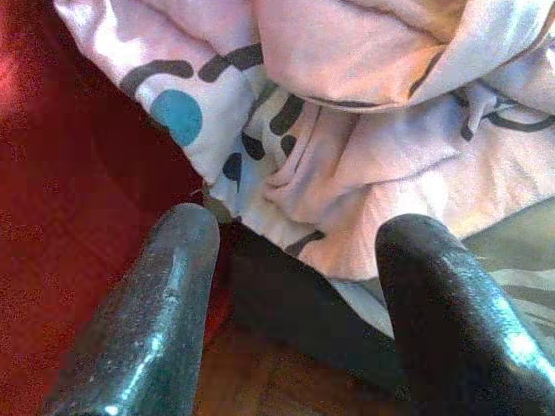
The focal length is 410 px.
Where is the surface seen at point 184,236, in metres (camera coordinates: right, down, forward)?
(-0.019, 0.006, 0.082)

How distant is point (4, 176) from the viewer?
206mm

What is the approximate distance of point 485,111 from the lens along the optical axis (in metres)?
0.191

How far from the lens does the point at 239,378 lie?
1.700 ft

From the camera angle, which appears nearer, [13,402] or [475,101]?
[475,101]

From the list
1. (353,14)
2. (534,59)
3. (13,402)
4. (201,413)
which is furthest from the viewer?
(201,413)

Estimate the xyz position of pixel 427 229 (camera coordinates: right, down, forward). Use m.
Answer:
(0.032, 0.005, 0.088)

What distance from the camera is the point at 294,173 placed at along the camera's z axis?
0.680ft

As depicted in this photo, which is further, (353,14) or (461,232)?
(461,232)

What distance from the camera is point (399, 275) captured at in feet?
0.296

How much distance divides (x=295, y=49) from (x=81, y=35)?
100 millimetres

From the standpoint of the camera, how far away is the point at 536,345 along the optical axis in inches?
2.30

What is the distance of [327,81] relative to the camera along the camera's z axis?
160 millimetres

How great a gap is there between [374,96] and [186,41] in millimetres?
93

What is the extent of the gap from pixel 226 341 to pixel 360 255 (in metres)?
0.395

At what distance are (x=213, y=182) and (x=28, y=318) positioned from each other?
164 mm

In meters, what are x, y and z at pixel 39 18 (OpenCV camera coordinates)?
(-0.117, -0.093, 0.194)

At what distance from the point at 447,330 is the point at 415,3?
0.128m

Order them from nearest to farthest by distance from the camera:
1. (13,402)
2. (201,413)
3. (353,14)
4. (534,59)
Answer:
(353,14) < (534,59) < (13,402) < (201,413)

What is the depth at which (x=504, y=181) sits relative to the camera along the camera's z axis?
19.4 cm

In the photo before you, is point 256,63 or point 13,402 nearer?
point 256,63

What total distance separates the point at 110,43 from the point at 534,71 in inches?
7.55

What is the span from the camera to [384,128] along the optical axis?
0.177m
